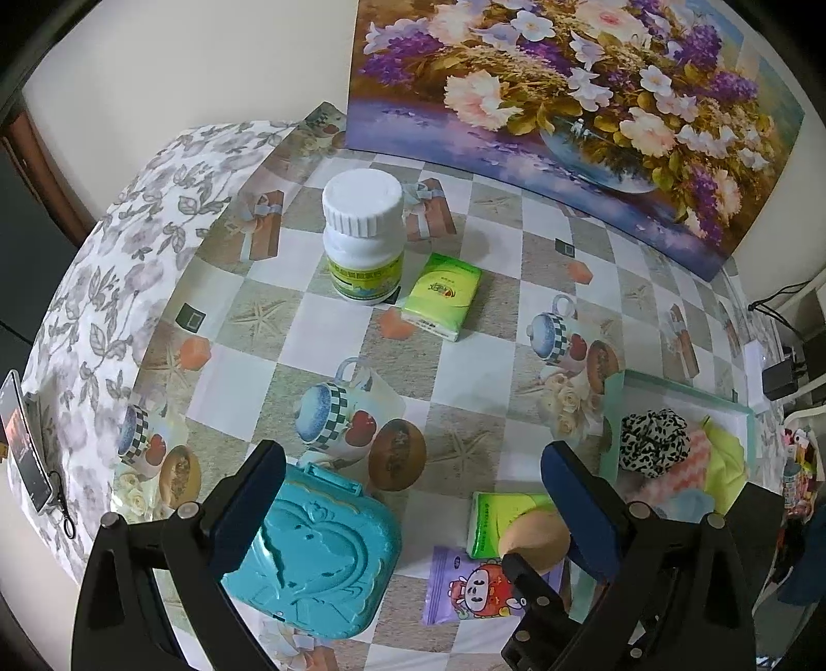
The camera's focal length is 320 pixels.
> Suppose the picture is drawn on a screen starting at its bottom row. Which shows up first, the green tissue pack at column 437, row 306 or the white bottle at column 362, row 201?
(A) the white bottle
(B) the green tissue pack
B
> In a coordinate system for this image where y increases upward, would the purple wipes packet at column 465, row 588 get a higher y value than the green tissue pack?
(A) no
(B) yes
A
